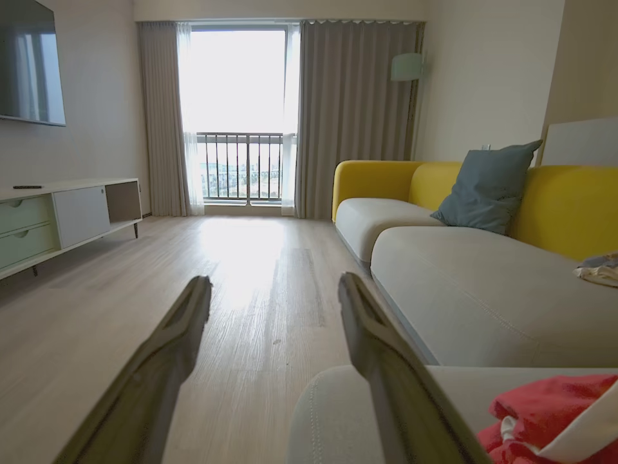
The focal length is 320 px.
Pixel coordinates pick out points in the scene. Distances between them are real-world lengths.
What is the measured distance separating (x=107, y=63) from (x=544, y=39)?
9.729ft

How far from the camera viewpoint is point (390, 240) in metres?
1.449

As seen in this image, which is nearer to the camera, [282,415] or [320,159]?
[282,415]

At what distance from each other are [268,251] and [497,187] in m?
1.372

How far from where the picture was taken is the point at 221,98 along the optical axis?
3.287 meters

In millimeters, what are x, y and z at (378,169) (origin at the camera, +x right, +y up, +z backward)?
(563, 505, -2693)

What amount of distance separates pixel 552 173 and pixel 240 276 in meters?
1.443

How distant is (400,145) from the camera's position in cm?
352.5

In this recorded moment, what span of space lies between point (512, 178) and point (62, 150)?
2.560 metres

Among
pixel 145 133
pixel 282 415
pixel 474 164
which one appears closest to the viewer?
pixel 282 415

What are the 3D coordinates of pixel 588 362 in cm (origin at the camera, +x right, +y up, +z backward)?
(50.9, -23.8, -62.3)

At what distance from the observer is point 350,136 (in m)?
3.455

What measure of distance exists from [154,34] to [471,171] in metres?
3.049

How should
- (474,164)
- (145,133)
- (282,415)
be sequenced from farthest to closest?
1. (145,133)
2. (474,164)
3. (282,415)

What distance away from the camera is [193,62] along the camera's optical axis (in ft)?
10.289

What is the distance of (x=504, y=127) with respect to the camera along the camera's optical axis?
2071 mm

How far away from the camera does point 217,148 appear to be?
11.181ft

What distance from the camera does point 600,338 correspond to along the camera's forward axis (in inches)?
25.12

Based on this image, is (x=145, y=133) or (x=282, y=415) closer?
(x=282, y=415)

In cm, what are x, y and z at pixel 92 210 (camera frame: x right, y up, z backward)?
(-128.8, 12.8, -176.5)

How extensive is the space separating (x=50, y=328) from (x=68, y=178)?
132.1 centimetres

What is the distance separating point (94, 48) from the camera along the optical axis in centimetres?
223.2

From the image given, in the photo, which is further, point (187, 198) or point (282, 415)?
point (187, 198)
